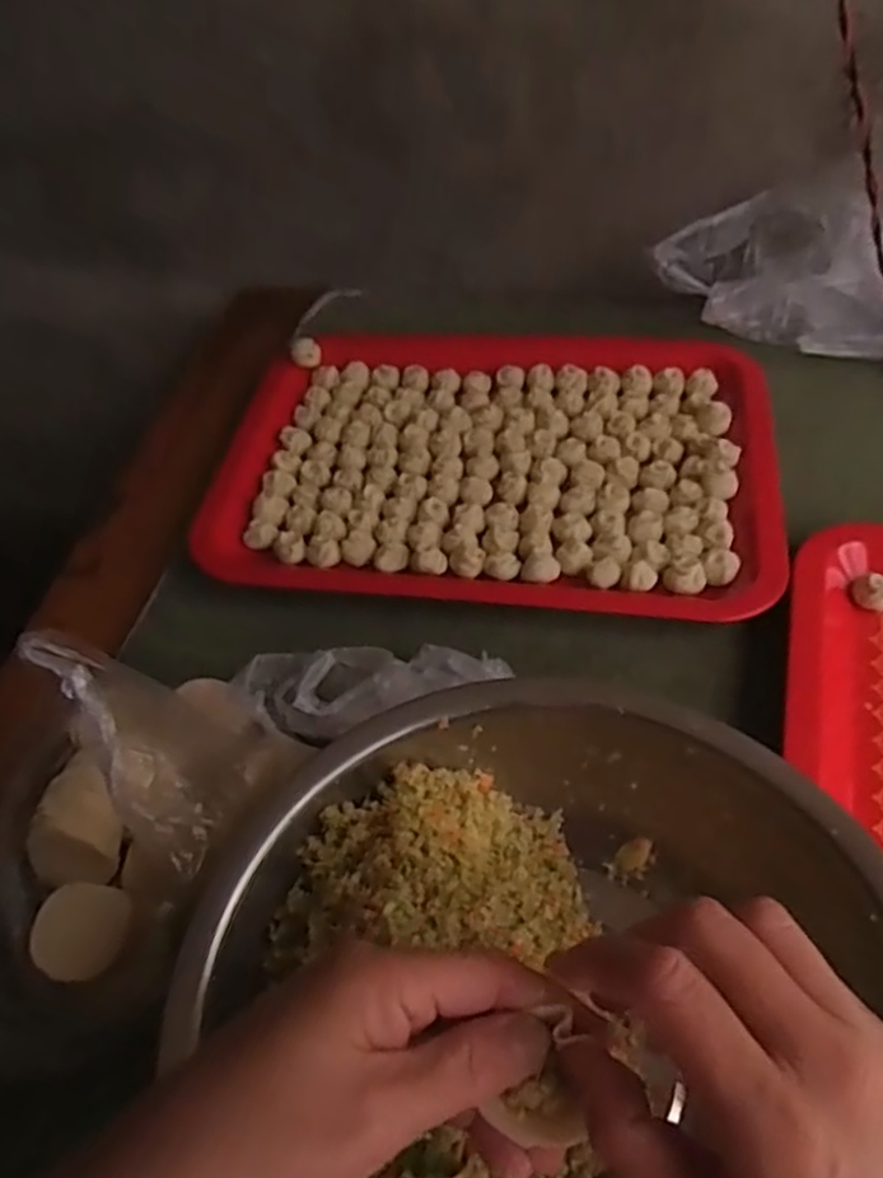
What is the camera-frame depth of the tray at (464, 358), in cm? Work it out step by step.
Edges: (204, 497), (787, 532)
Real size parallel to the image plane ~ 40.6 cm
Apparent size = sqrt((787 - 204)**2 + (532 - 497)**2) = 584 px
Focal length ~ 800 px
Distance from the camera = focal length * real size / apparent size = 800 * 40.6 / 584 = 55.6 cm
